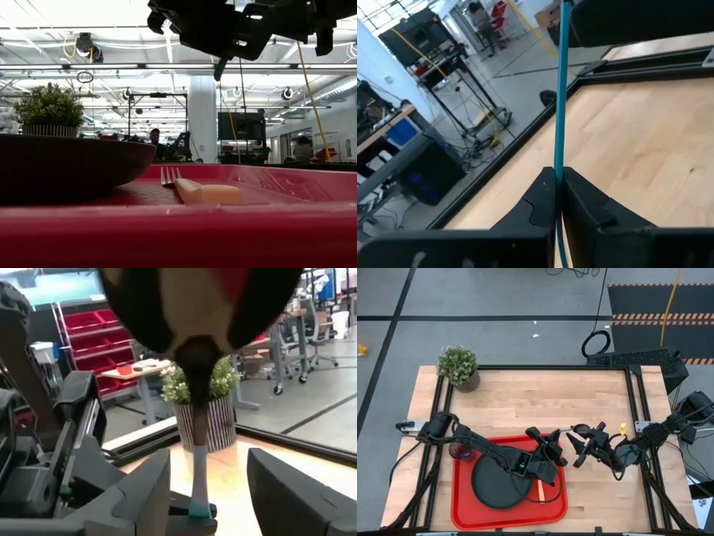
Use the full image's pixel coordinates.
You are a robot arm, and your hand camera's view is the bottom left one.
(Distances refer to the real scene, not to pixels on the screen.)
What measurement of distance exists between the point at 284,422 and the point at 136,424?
1555 millimetres

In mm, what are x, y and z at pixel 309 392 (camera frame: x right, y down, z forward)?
(1524, -116, 3393)

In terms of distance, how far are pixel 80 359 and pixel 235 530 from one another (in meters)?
3.54

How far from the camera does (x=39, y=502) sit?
130mm

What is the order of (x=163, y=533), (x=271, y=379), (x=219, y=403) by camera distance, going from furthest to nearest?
(x=271, y=379)
(x=219, y=403)
(x=163, y=533)

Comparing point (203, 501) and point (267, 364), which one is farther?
point (267, 364)

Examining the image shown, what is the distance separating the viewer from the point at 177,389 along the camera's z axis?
0.59 meters

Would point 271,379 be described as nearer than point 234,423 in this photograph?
No

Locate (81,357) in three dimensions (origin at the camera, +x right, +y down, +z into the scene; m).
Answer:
(-1.198, -0.548, 3.624)

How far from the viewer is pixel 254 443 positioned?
0.63 meters

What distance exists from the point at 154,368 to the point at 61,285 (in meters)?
2.34

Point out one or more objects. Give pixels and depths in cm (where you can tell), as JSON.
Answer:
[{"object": "bowl", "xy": [201, 307]}, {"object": "handle", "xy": [199, 475], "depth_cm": 14.4}]

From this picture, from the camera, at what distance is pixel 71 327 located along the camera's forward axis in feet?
12.01

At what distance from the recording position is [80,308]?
3.76 m

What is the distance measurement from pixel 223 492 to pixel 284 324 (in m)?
3.55

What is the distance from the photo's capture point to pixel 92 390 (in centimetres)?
20.1

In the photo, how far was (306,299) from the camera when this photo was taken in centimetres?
369.8

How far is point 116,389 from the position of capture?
3.88m
